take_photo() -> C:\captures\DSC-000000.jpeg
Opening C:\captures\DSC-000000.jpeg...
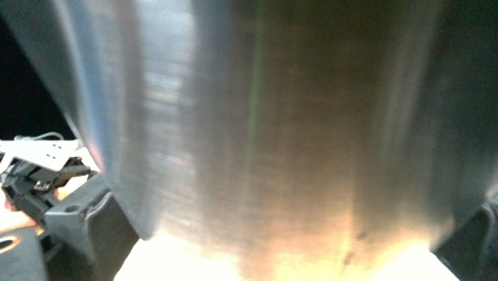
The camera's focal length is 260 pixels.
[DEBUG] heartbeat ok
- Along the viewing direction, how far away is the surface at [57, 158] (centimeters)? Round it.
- 36 cm
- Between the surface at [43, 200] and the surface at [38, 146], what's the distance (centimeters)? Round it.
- 7 cm
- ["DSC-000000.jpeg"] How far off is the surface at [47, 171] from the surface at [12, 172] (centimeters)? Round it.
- 4 cm
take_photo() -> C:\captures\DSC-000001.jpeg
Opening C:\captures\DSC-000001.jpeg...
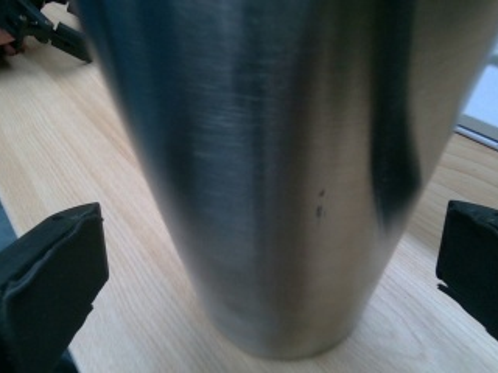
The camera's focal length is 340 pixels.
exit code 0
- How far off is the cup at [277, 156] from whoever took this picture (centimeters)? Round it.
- 7 cm
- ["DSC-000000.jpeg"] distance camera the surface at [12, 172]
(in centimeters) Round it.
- 32 cm
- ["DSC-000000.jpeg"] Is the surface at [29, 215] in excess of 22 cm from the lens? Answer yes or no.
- yes
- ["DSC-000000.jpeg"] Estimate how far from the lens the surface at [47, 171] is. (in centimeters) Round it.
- 35 cm
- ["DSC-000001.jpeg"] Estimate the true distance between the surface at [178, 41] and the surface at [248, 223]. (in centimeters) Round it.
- 5 cm
